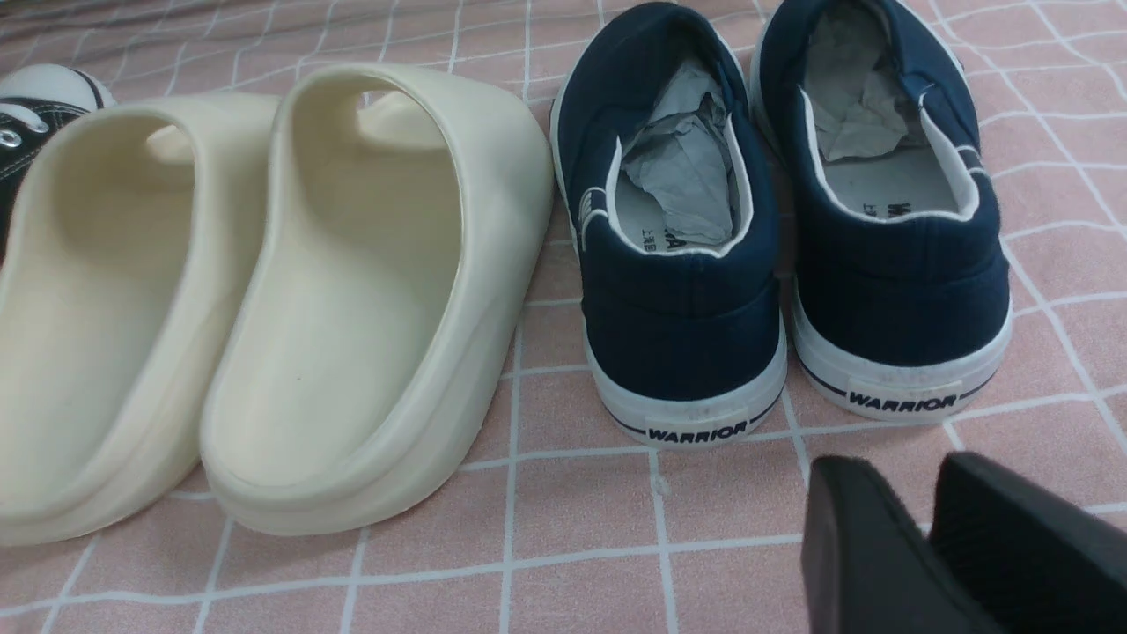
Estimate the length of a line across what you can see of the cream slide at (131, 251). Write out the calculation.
Physical size ≈ 17.1 cm
Endpoints: (100, 526), (148, 101)
Size in the image = √((148 − 100)² + (526 − 101)²) = 428 px
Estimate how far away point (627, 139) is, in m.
0.30
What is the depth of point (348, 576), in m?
0.26
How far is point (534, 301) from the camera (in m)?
0.34
